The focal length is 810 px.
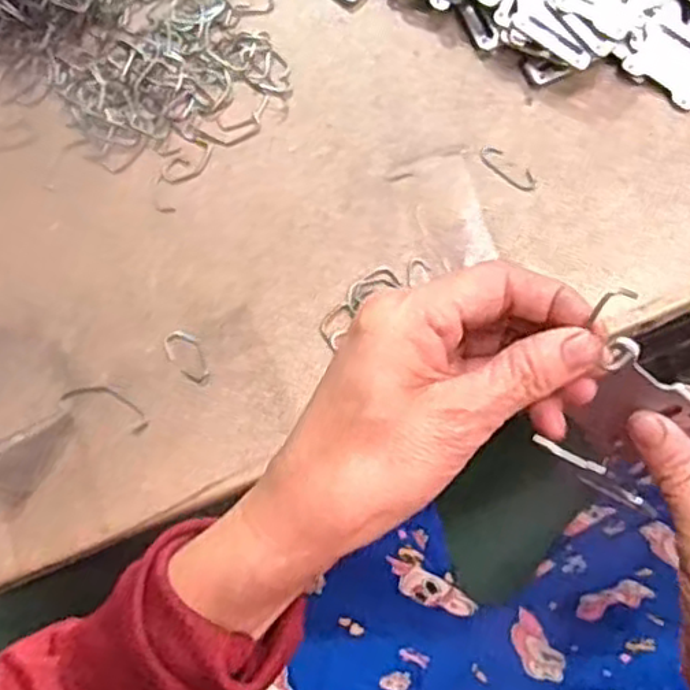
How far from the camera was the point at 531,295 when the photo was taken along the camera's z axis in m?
0.268

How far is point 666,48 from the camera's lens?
45.1cm

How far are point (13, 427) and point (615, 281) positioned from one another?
0.341 metres

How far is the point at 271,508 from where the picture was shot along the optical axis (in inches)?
10.54

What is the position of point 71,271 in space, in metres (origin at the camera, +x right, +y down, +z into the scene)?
(-0.152, -0.044, 0.482)

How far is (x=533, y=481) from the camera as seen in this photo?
104.2 cm

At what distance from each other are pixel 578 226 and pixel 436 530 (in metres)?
0.289

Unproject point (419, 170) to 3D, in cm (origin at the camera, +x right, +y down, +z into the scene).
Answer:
(4.5, -10.4, 47.0)

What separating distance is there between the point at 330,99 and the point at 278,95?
3.2 cm

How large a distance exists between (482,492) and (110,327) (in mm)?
710

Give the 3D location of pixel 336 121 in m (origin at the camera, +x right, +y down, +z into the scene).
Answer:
(-0.005, -0.136, 0.482)

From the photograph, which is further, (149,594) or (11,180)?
(11,180)

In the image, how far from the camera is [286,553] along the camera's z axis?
26.7cm

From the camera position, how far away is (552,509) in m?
1.019

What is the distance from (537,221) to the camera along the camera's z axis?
457mm

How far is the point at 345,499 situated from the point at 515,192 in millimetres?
260

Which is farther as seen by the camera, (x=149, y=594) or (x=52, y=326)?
(x=52, y=326)

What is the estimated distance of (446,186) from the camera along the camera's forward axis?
1.526ft

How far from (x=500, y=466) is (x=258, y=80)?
71.5cm

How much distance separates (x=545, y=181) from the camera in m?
0.459
